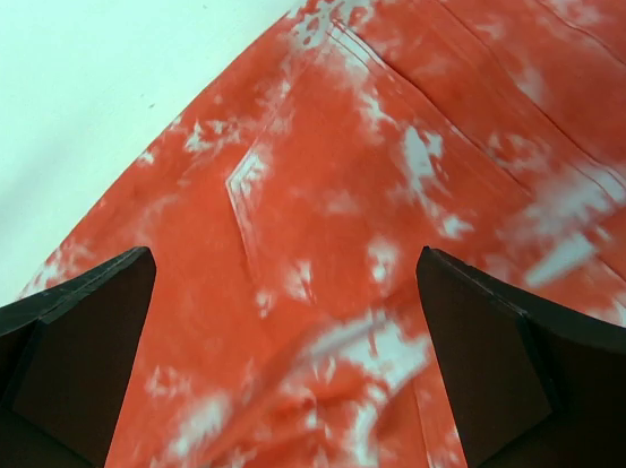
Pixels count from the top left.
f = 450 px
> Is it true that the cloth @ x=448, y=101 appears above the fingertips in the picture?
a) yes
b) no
a
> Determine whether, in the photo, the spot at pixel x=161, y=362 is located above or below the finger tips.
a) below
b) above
a
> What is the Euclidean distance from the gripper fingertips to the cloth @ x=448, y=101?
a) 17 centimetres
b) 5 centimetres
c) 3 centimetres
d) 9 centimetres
a
